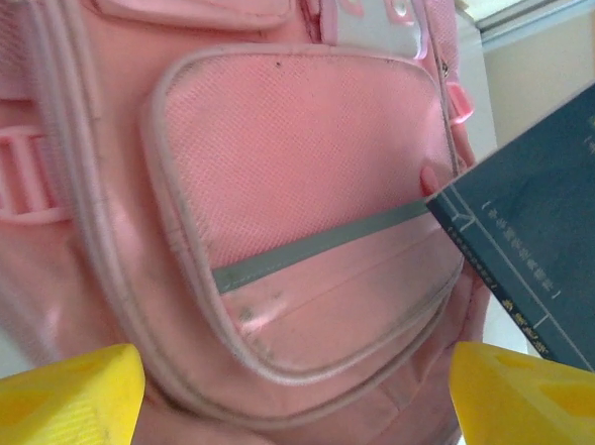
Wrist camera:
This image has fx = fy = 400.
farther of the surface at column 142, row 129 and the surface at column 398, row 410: the surface at column 398, row 410
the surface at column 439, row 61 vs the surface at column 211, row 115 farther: the surface at column 439, row 61
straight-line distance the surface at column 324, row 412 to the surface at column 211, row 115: 142 mm
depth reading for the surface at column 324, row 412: 186 mm
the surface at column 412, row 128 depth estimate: 248 mm
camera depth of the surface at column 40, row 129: 131 mm
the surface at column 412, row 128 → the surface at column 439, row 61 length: 100 mm
